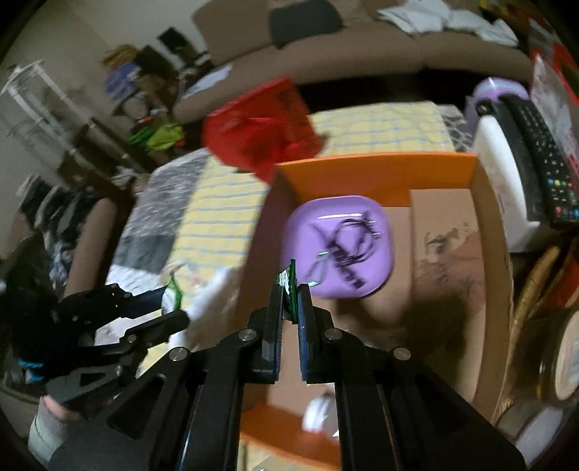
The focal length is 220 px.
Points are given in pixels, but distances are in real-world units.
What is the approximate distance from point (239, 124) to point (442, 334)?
1.060 feet

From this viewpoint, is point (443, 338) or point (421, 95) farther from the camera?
point (421, 95)

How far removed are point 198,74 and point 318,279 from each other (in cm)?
153.8

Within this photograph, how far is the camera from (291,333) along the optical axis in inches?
10.08

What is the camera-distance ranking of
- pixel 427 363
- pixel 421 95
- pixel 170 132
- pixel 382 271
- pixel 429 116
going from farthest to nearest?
1. pixel 170 132
2. pixel 421 95
3. pixel 429 116
4. pixel 382 271
5. pixel 427 363

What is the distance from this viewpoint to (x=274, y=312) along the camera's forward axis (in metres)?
0.092

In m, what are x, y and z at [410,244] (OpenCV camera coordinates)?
(0.149, 0.012, 0.244)

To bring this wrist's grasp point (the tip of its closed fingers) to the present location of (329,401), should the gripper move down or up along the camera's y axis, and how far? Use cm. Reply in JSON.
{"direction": "down", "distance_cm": 12.9}

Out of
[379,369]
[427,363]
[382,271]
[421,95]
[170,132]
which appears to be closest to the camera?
[379,369]

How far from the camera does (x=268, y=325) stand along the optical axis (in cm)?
8.3

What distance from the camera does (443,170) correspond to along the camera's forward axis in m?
0.191

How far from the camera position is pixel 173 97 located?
3.141 feet

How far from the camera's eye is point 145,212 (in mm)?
562

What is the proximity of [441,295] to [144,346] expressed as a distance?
242 mm

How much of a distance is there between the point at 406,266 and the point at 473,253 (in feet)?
0.281

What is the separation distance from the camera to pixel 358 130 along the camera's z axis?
361 mm

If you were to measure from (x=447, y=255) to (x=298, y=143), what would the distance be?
25.6 cm

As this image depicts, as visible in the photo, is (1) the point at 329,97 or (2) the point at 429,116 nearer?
(2) the point at 429,116

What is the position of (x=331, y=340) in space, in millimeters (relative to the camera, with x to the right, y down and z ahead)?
(16, 38, 73)

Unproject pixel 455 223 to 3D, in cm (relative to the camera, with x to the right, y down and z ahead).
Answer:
(17.3, -1.1, 18.4)

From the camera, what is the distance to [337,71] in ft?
2.203

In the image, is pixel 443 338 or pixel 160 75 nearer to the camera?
pixel 443 338

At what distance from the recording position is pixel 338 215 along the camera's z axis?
0.949ft

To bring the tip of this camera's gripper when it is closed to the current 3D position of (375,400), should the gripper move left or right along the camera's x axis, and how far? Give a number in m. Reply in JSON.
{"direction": "right", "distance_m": 0.023}

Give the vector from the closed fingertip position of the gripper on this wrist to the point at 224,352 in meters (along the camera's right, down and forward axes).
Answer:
(-0.023, 0.004, -0.062)

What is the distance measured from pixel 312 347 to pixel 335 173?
0.699ft

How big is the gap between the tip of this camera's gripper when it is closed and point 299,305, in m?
0.025
